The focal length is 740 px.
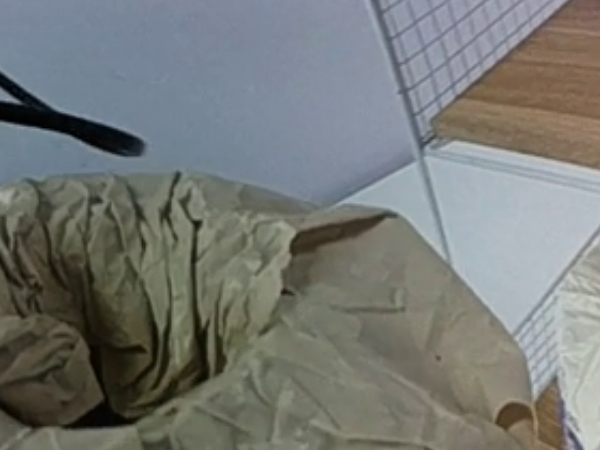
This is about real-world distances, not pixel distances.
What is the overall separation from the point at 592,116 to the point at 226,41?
1.512 feet

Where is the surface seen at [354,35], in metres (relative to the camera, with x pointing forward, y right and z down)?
(0.733, 0.058, -0.192)

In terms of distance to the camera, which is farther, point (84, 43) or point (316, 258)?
point (84, 43)

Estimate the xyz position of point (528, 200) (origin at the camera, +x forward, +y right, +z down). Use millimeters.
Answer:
(672, 214, -25)

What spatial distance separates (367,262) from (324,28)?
0.651 meters

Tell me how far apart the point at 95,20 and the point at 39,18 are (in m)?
0.051

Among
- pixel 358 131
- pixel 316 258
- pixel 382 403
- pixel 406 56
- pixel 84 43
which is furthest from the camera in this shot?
pixel 358 131

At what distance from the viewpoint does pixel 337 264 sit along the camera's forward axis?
9.8 cm

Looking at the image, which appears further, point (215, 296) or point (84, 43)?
point (84, 43)

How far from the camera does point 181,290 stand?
0.107 meters

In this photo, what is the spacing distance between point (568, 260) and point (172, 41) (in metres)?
0.402

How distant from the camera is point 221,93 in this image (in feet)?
2.326

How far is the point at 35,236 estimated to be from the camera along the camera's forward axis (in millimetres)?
103

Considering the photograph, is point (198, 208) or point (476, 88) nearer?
point (198, 208)

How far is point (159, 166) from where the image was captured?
716mm

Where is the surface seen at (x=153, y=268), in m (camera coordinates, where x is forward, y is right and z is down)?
(0.109, -0.022, 0.007)

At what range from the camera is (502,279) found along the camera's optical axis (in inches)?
23.78

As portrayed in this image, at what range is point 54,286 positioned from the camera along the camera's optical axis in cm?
10.5

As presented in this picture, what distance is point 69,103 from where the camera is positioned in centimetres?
65.7

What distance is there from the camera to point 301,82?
0.733 meters

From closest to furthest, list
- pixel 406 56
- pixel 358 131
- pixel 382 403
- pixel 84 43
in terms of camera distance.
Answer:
pixel 382 403
pixel 406 56
pixel 84 43
pixel 358 131

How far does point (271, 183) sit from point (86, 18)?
0.255m

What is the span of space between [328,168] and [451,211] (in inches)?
5.78
